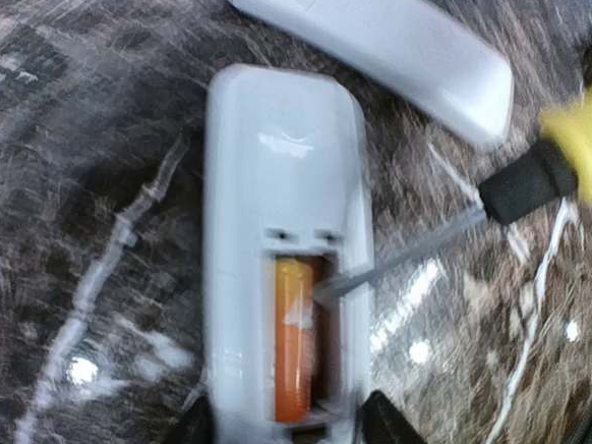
The camera sees the spot at x=192, y=64 at a depth of 12 centimeters.
The spot at x=59, y=283 lies at roughly 9 centimeters from the camera.
The spot at x=99, y=167 has a depth from the camera of 10 centimeters.
As far as I can tell, the spot at x=385, y=374 is 11 centimeters from the camera.
